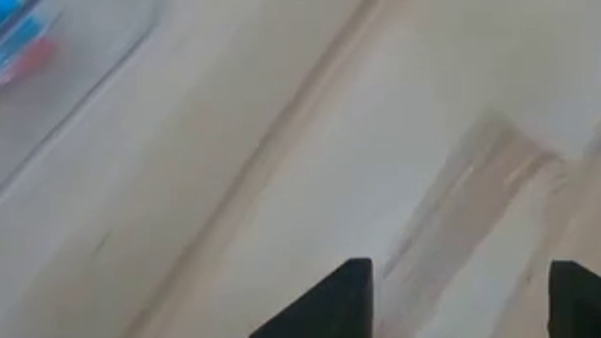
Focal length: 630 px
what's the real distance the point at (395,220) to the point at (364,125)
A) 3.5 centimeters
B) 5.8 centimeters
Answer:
A)
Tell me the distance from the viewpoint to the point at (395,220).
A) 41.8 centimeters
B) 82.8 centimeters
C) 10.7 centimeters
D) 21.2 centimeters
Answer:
D)
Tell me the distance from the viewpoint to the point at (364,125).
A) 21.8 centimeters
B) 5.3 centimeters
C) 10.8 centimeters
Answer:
A)
